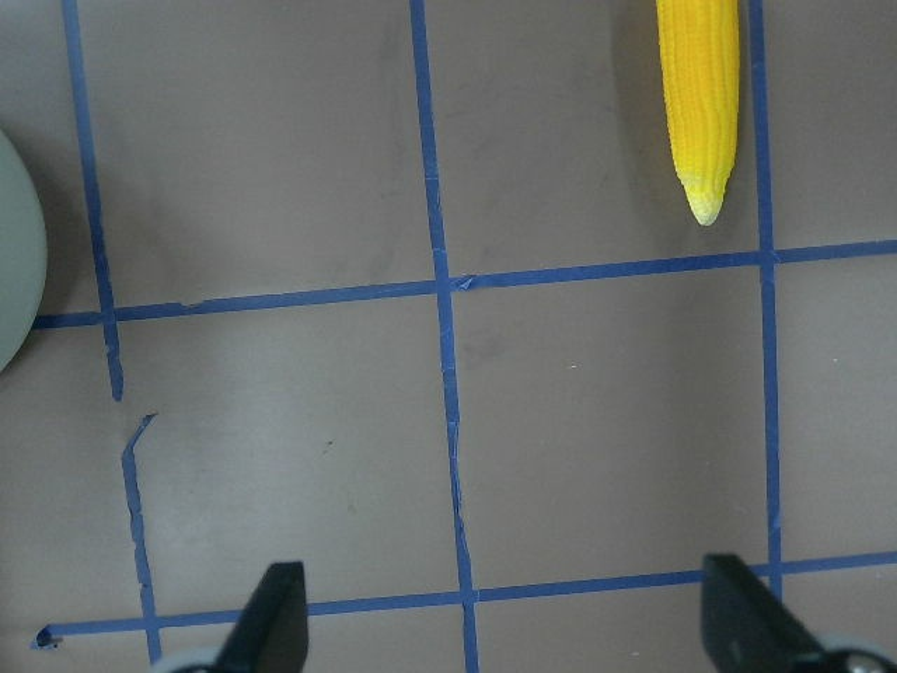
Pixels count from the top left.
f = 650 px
the corn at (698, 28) lateral side vs the fingertips: right
the corn height off gripper centerline, wrist view: up 23 centimeters
remaining stroke from the gripper tips to the corn: 28 centimeters
